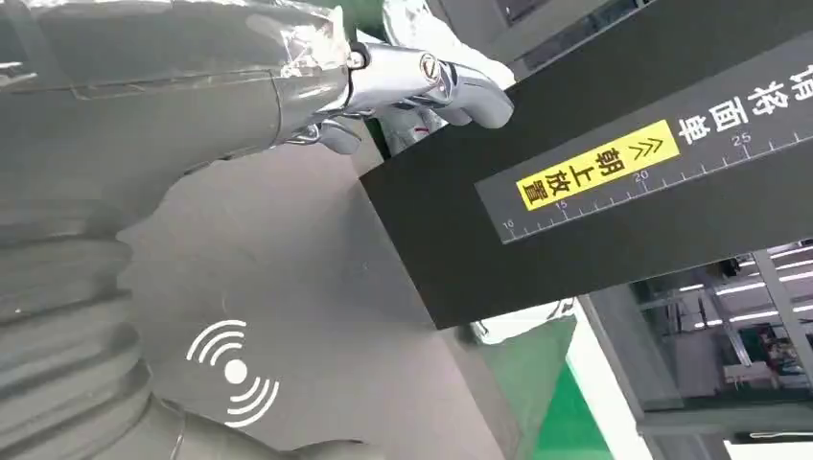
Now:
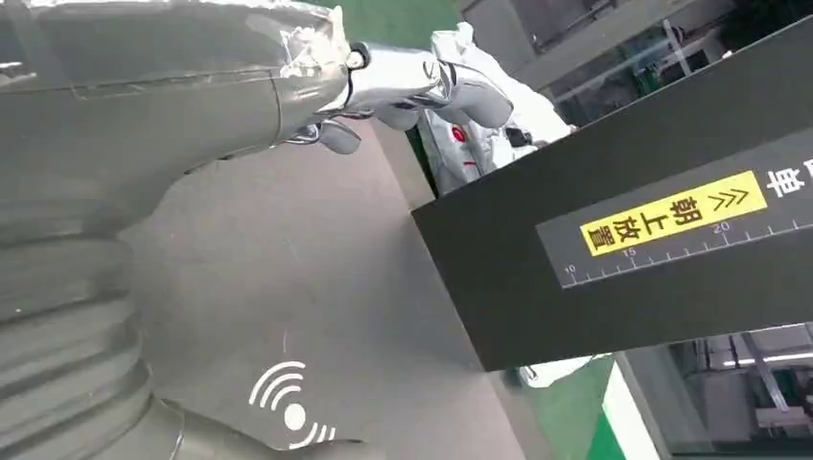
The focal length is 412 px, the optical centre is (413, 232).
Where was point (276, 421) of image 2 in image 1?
[217, 376]
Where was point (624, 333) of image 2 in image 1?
[561, 284]
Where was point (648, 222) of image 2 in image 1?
[577, 175]
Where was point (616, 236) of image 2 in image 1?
[549, 189]
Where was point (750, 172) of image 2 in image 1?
[663, 121]
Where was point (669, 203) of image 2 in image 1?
[595, 155]
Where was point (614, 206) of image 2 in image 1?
[545, 161]
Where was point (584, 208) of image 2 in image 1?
[519, 164]
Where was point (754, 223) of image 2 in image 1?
[670, 170]
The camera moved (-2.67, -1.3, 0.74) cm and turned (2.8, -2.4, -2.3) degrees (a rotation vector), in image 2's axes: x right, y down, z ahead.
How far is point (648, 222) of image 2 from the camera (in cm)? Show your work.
Match in image 1: (577, 175)
Lens distortion: small
Corrected for the turn = (577, 175) rotated by (-2.8, 2.4, 2.3) degrees = (598, 202)
Shift in x = 598 - 648 = -50 px
Pixels from centre = 598 - 413 = 185 px
Depth = (focal length × move right - pixels from centre × move ahead) / shift = (412 × (-2.67) - 185 × 0.74) / (-50) = (-1100.04 - 136.9) / (-50) = -1236.94 / (-50) = 24.7 cm
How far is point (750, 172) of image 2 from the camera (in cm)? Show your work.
Match in image 1: (663, 121)
Lens distortion: small
Corrected for the turn = (663, 121) rotated by (-2.8, 2.4, 2.3) degrees = (688, 150)
Shift in x = 688 - 750 = -62 px
Pixels from centre = 688 - 413 = 275 px
Depth = (focal length × move right - pixels from centre × move ahead) / shift = (412 × (-2.67) - 275 × 0.74) / (-62) = (-1100.04 - 203.5) / (-62) = -1303.54 / (-62) = 21.0 cm
